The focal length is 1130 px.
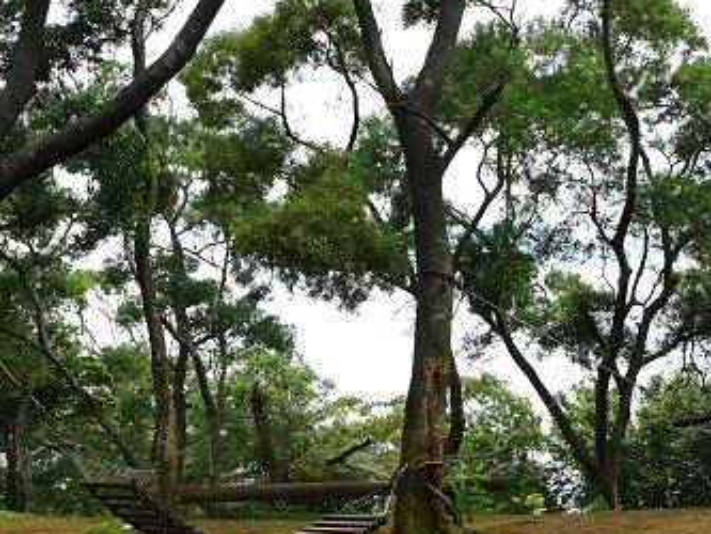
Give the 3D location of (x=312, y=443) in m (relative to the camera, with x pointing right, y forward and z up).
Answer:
(-0.54, 14.61, -2.25)

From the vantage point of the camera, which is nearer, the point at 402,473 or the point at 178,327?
the point at 402,473

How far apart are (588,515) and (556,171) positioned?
397cm

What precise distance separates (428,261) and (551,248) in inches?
186

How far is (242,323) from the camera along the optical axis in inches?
562

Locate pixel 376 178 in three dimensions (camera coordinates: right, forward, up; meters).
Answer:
(0.24, 12.56, 0.98)

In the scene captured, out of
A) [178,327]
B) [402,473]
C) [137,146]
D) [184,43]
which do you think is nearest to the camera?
[184,43]

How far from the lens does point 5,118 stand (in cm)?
571

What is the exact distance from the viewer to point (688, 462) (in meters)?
11.4

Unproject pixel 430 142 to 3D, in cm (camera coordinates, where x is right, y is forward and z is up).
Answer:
(52, 781, 86)

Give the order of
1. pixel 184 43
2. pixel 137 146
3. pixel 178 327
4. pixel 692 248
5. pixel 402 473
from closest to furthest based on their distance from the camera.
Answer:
pixel 184 43 < pixel 402 473 < pixel 137 146 < pixel 692 248 < pixel 178 327

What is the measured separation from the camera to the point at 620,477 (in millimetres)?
12061

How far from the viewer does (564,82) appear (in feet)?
33.7

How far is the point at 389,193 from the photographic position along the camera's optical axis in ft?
41.5

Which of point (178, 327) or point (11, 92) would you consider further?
point (178, 327)

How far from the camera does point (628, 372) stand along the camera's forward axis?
1189 cm

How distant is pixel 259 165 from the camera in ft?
40.9

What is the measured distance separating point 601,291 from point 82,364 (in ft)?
24.2

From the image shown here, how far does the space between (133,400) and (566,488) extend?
6776 millimetres

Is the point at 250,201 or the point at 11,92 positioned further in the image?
the point at 250,201

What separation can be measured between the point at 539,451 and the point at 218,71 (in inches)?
225

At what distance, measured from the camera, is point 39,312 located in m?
12.2

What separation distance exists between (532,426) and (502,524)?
212 inches
